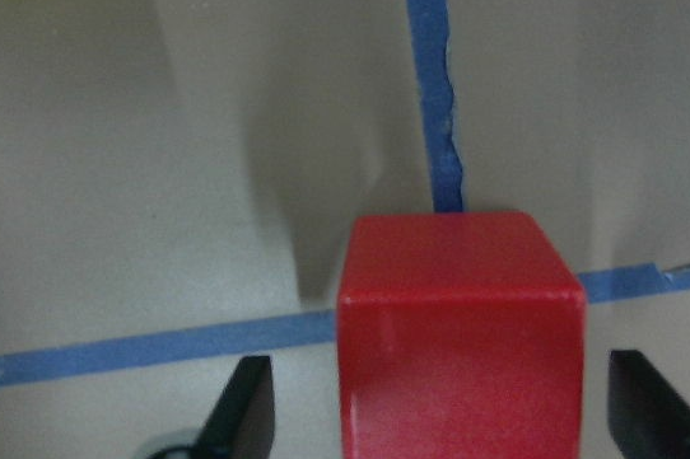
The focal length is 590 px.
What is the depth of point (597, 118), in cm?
15.5
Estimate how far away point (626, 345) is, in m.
0.17
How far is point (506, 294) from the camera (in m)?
0.12
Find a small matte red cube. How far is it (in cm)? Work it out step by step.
Location: (457, 323)
Endpoints: (336, 336), (584, 336)
Apparent size = 584 - 336 = 248 px
Real size ≈ 4.8 cm
Depth = focal length * real size / apparent size = 590 * 4.8 / 248 = 11.4 cm
